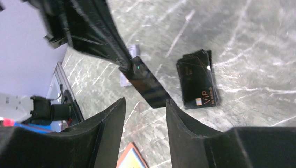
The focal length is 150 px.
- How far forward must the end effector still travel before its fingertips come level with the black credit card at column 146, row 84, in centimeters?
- 4.8 centimeters
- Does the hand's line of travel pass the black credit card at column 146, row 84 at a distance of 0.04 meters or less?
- yep
